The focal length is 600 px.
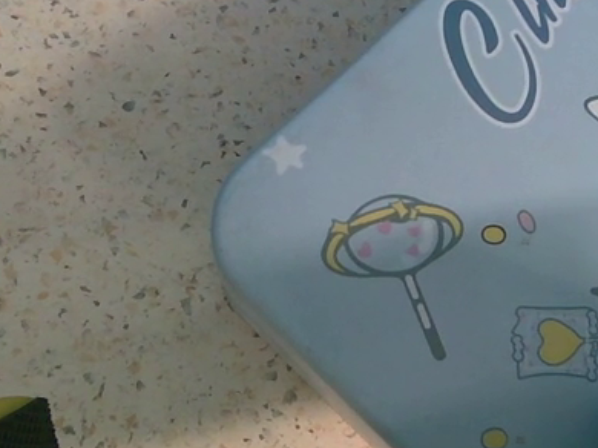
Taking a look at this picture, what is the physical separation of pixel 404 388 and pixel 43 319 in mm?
102

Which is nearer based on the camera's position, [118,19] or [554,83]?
[554,83]

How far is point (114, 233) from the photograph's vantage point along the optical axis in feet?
0.523

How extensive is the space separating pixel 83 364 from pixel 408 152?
4.04 inches

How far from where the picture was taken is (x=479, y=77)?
3.83 inches

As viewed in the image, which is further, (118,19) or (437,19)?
(118,19)

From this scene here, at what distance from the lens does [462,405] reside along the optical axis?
9.0 centimetres

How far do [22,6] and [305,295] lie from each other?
0.132 m

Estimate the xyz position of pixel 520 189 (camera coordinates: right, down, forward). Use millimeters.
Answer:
(36, -6, 95)

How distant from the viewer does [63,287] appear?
0.155 metres

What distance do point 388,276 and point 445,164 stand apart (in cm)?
2.0

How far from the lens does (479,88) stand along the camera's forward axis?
9.7 cm

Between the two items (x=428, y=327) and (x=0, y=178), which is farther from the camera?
(x=0, y=178)

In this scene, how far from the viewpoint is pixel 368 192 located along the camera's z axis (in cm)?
9.2

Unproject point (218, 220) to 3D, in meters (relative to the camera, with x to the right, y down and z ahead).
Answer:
(-0.012, -0.001, 0.090)

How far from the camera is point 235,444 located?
152 millimetres

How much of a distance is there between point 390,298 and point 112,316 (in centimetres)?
9.0

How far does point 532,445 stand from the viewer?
9.1 centimetres

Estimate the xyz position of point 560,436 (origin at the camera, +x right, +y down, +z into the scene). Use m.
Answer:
(0.041, 0.033, 0.091)

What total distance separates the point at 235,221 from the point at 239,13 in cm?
10.7

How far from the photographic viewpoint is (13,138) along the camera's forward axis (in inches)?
6.34
